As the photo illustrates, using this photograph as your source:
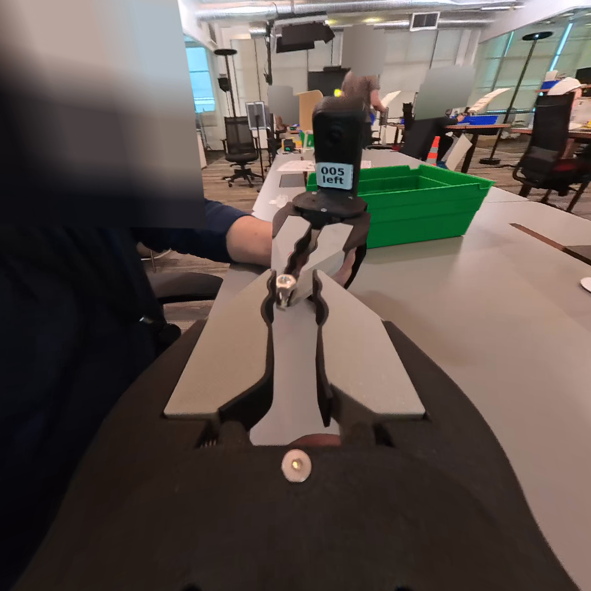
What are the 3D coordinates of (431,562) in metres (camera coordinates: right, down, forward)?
(0.021, 0.042, 0.038)

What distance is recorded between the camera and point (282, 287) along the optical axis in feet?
0.543

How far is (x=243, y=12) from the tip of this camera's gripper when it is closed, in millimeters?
6918

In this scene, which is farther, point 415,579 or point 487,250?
point 487,250

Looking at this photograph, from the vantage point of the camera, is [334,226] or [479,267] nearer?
[334,226]

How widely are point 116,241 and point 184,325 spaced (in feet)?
4.105

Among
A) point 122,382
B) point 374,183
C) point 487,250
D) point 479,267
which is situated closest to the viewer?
point 122,382

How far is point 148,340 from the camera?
320 mm

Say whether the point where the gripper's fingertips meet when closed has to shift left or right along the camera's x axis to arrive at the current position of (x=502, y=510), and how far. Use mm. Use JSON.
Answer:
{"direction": "right", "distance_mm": 40}

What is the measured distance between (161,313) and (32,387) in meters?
0.178

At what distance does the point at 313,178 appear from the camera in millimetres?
555

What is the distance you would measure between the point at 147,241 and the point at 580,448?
21.79 inches

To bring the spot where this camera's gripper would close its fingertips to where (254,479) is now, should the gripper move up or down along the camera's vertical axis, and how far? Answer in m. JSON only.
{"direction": "down", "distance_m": 0.050}

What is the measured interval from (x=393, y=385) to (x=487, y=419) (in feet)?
0.660

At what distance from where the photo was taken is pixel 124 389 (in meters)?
0.269

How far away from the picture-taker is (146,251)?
7.103 feet

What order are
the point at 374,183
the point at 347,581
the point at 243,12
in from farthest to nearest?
the point at 243,12, the point at 374,183, the point at 347,581

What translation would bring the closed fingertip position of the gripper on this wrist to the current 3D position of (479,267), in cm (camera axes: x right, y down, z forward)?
(29.6, -3.0, 24.6)

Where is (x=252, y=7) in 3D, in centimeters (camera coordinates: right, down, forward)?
(-78.5, -522.6, 450.0)

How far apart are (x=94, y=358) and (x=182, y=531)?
0.286 meters

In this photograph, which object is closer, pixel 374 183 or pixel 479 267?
pixel 479 267

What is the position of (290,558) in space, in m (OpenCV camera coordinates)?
(-0.001, 0.041, 0.039)

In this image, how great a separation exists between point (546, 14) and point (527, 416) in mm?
8134

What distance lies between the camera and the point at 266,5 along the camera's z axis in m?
4.453

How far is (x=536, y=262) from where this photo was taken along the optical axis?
1.333 feet

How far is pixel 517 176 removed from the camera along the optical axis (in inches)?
96.58

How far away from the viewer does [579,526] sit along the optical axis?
0.493 feet
